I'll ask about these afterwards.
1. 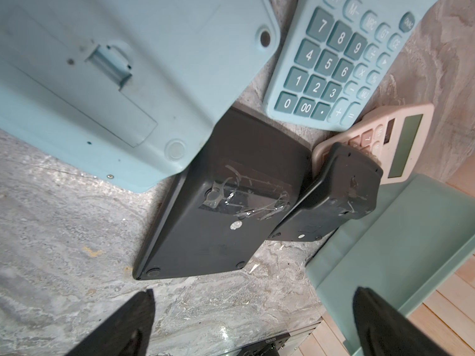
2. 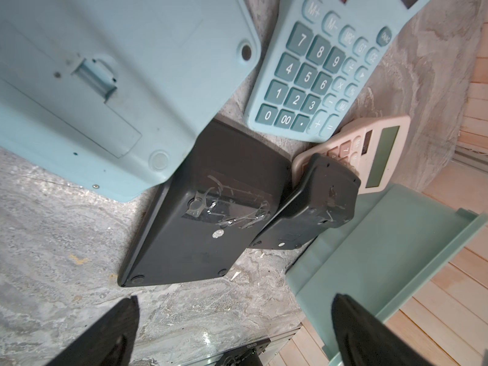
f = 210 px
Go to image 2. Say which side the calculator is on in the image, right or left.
Right
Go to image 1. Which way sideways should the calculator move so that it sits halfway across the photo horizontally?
Left
